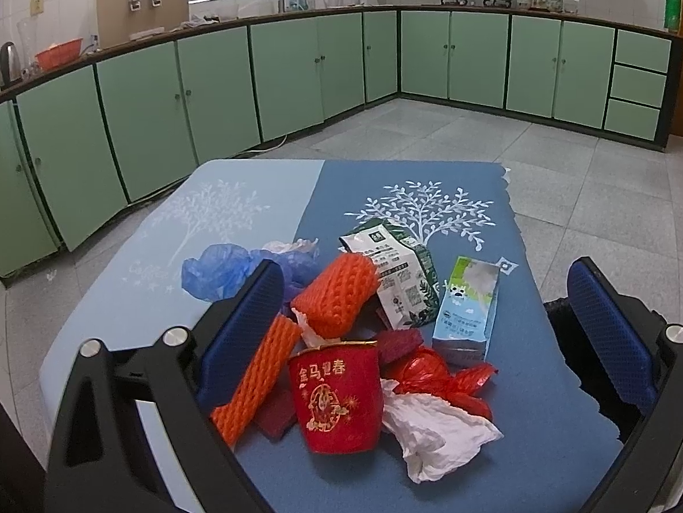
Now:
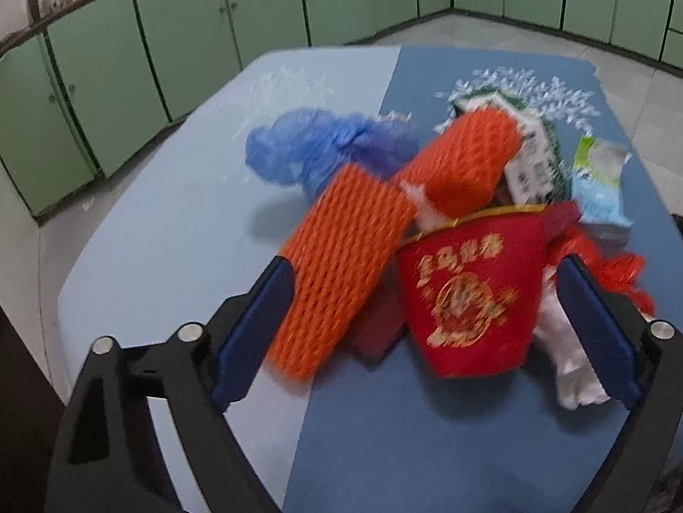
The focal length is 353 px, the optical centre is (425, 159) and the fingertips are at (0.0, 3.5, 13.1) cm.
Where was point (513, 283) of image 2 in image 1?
[353, 394]
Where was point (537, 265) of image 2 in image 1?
[372, 382]
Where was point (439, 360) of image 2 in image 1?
[312, 440]
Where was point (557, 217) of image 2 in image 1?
[402, 343]
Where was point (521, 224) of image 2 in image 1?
[359, 353]
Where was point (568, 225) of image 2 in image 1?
[413, 347]
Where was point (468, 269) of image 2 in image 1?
[326, 381]
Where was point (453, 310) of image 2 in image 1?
[319, 407]
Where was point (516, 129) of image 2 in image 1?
[377, 270]
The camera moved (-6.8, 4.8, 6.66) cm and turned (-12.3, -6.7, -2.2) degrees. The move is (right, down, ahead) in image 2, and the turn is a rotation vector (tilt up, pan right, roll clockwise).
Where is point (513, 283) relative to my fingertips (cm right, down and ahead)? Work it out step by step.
In image 1: (353, 394)
Lens distortion: too large to triangulate
Depth ≈ 15.2 cm
Right of the camera ≈ 4.1 cm
Down from the camera ≈ 5.7 cm
From the fingertips = (right, down, depth) - fingertips = (4.1, 5.7, 15.2) - (0.0, 3.5, 13.1) = (4.1, 2.2, 2.1) cm
Between the fingers? no
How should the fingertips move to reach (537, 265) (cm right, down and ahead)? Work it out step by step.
In image 1: (372, 382)
Lens distortion: too large to triangulate
Depth ≈ 15.8 cm
Right of the camera ≈ 5.4 cm
Down from the camera ≈ 5.0 cm
From the fingertips = (right, down, depth) - fingertips = (5.4, 5.0, 15.8) - (0.0, 3.5, 13.1) = (5.4, 1.5, 2.7) cm
Between the fingers? no
